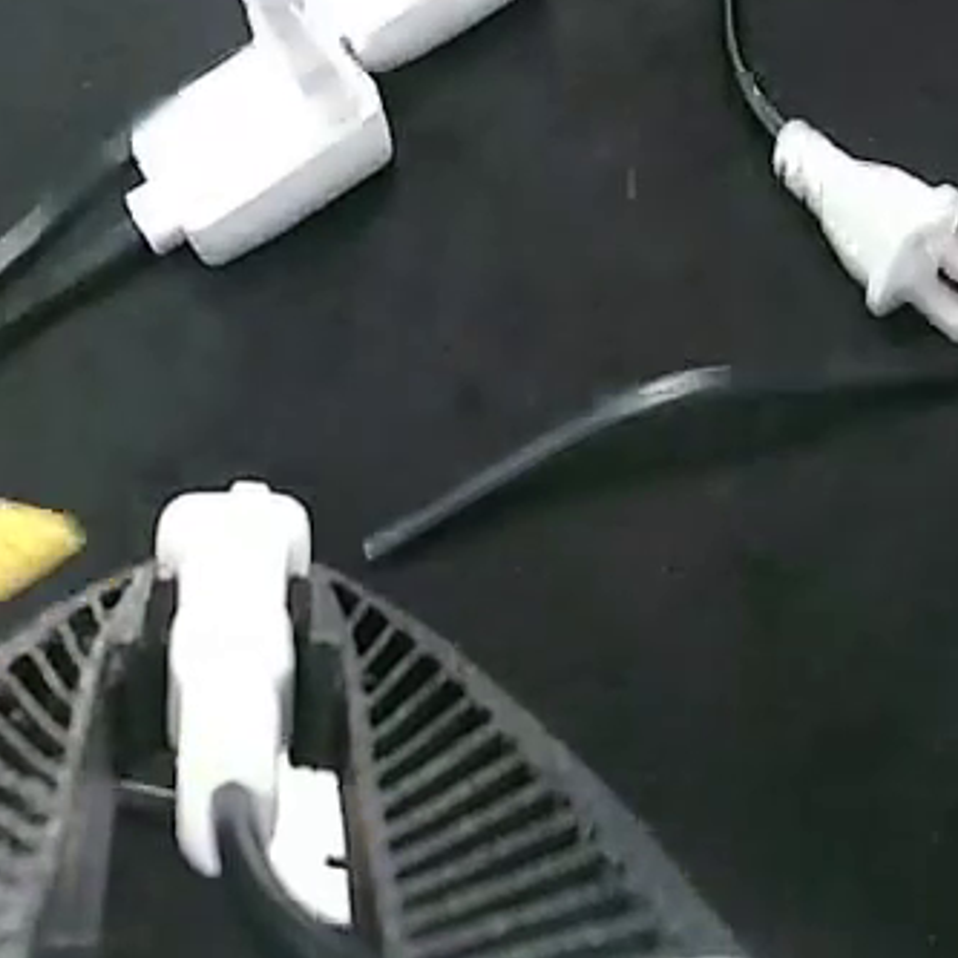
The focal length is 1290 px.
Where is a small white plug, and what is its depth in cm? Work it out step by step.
Location: (887, 222)
Edges: (860, 280), (906, 174)
Size in the image = √((906 - 860)² + (280 - 174)²) = 116 px
Real size ≈ 2.2 cm
Distance = focal length × real size / size in the image = 1290 × 2.2 / 116 = 24.5 cm
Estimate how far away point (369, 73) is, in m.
0.29
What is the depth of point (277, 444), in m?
0.25
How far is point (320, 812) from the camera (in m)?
0.23
